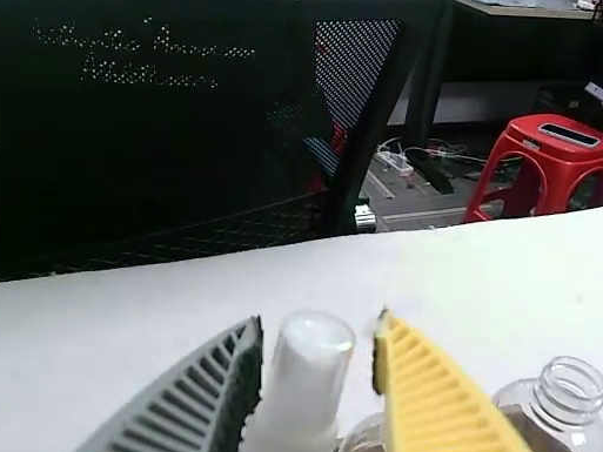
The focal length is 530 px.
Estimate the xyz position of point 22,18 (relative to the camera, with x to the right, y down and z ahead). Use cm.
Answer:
(-17.8, -13.3, 34.2)

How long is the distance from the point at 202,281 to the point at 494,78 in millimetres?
2071

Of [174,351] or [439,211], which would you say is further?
[439,211]

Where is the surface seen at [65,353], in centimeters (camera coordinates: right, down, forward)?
(-13.5, 7.3, 30.5)

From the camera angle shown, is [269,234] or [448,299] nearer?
[448,299]

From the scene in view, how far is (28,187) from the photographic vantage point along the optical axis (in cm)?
45.8

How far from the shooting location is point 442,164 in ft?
7.03

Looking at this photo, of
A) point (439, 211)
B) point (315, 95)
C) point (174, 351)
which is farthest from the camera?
point (439, 211)

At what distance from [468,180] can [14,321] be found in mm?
1932

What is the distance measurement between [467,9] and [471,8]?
217 millimetres

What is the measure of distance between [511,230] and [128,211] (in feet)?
1.16

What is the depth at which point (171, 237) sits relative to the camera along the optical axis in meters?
0.53

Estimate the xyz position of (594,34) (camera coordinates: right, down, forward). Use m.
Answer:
(1.102, -0.722, 2.004)

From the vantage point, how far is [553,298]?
40.0cm

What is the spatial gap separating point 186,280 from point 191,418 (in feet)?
0.93

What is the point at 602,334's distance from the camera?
37.3cm

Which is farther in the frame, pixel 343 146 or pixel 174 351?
pixel 343 146

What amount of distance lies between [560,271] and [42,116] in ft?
1.40

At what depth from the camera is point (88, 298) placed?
1.125 feet

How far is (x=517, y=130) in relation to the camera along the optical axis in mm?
1584

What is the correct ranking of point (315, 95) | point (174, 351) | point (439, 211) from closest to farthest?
point (174, 351), point (315, 95), point (439, 211)

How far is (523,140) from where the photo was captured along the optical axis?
1.57m

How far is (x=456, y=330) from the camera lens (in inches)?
14.11
